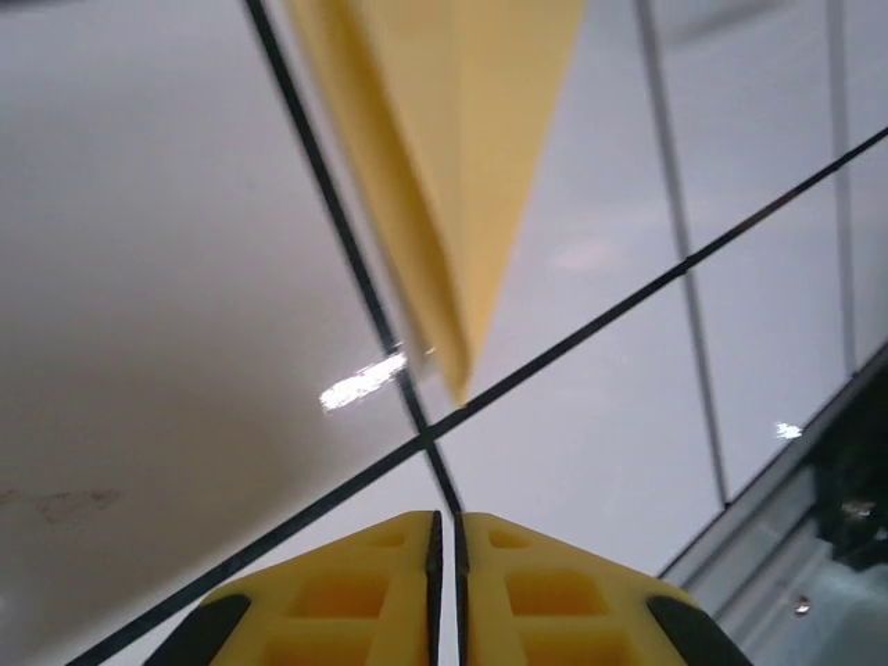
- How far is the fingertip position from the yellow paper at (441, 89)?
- Around 8.9 cm
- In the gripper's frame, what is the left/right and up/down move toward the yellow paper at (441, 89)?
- Left 0.2 cm; up 6.8 cm
